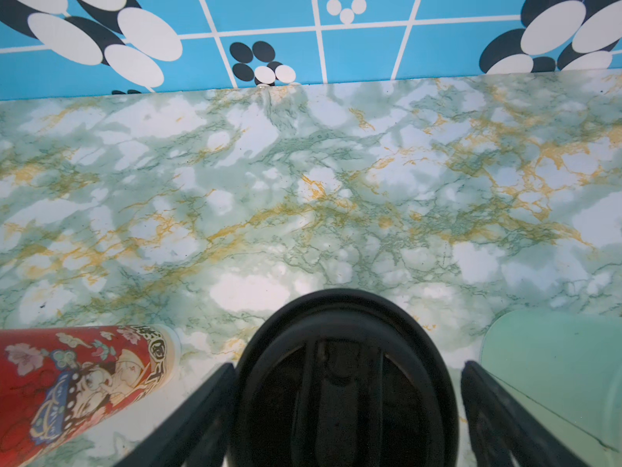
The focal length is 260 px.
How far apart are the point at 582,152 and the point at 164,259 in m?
0.48

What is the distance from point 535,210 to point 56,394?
411mm

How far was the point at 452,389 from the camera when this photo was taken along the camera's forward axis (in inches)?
3.54

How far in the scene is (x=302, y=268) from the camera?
281 millimetres

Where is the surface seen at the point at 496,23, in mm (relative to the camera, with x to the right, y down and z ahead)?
(200, -211, 255)

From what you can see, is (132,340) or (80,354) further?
(132,340)

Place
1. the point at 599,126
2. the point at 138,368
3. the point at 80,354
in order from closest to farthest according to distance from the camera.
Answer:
the point at 80,354 → the point at 138,368 → the point at 599,126

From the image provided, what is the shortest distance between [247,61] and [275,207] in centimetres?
16.8

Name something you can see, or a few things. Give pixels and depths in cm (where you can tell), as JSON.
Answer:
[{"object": "upright black-lidded cup", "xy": [343, 322]}, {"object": "straw cup", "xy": [583, 364], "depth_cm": 12.9}]

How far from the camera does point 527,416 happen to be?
2.53 inches

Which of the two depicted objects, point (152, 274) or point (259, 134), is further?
point (259, 134)

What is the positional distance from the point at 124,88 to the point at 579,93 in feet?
1.89

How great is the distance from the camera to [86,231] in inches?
12.91

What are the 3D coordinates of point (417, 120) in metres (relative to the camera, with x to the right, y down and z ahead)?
(0.131, -0.129, 0.302)

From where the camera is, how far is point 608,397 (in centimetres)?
11.3

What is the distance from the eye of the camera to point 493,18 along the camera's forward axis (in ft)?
0.82

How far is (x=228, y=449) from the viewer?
0.306 ft

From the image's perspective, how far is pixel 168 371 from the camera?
0.883 ft
